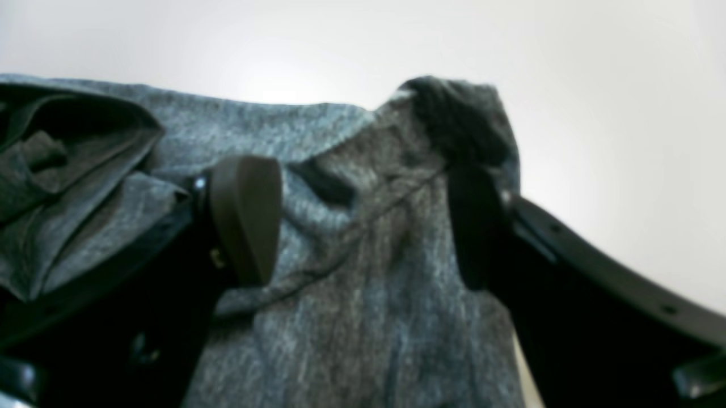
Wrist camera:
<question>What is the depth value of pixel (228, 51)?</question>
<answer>19.5 cm</answer>
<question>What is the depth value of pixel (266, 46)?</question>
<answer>19.5 cm</answer>
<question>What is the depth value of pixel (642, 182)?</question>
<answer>14.7 cm</answer>
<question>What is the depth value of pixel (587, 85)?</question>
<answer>17.0 cm</answer>
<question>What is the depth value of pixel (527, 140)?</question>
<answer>15.9 cm</answer>
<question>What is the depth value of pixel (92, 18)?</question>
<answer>21.8 cm</answer>
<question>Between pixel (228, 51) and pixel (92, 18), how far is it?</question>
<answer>11.7 cm</answer>
